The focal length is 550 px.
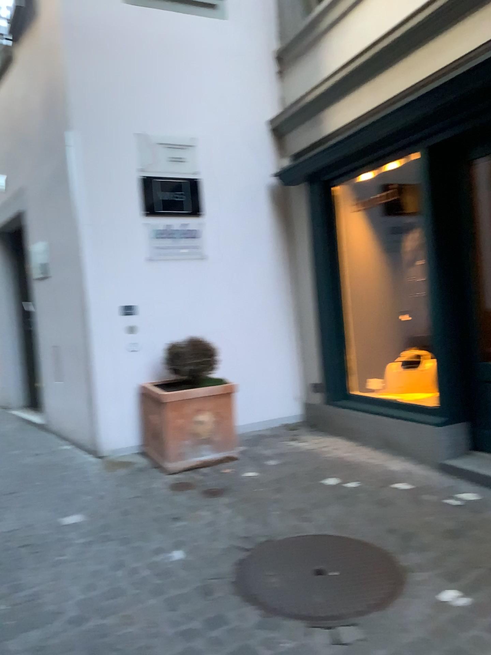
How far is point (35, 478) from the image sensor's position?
3.76 metres

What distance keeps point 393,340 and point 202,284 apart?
5.26 feet

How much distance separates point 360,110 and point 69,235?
2.30m

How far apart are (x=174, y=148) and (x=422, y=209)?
2048mm

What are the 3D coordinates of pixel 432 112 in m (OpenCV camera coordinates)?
(1.08, -1.20, 3.15)

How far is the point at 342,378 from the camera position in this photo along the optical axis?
15.1 ft

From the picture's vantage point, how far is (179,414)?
3848mm

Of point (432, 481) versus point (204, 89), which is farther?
point (204, 89)

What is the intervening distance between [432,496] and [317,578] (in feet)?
3.35

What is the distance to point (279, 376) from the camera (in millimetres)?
4738

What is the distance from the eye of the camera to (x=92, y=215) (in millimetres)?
4203

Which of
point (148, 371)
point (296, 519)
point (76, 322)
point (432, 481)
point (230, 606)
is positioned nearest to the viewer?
point (230, 606)

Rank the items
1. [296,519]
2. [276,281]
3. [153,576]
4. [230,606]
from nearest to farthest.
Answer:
1. [230,606]
2. [153,576]
3. [296,519]
4. [276,281]

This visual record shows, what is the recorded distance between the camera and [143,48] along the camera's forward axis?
14.2ft

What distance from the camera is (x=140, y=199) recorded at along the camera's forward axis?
14.2ft

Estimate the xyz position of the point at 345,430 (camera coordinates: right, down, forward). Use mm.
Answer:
(781, 847, 4223)

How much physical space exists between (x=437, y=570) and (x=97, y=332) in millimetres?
2898

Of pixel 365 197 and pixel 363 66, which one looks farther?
pixel 365 197

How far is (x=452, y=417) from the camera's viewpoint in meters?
3.61

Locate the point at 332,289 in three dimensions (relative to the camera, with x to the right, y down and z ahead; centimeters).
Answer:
(74, -26, 457)

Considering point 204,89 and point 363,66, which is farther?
point 204,89

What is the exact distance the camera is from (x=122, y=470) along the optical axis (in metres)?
3.83

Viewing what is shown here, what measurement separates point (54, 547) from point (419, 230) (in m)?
2.83
